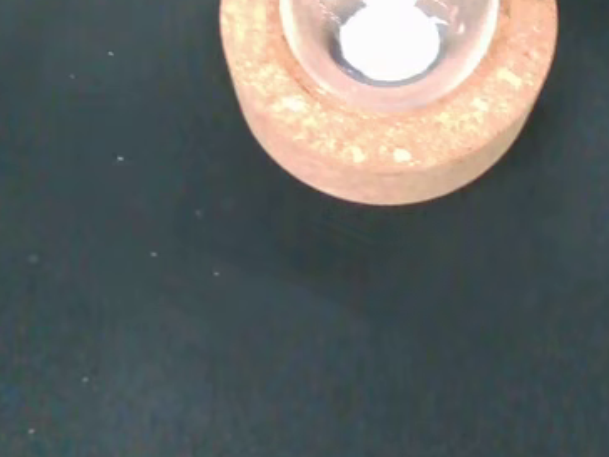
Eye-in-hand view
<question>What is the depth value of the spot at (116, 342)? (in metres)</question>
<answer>I'd estimate 0.247 m.</answer>
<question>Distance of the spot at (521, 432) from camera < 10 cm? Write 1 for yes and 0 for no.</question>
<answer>0</answer>
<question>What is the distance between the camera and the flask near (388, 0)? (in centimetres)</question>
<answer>Roughly 22.3 cm.</answer>
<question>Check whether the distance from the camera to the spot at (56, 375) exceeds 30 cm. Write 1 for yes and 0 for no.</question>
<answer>0</answer>
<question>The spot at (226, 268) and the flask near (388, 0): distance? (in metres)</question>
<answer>0.076 m or so.</answer>
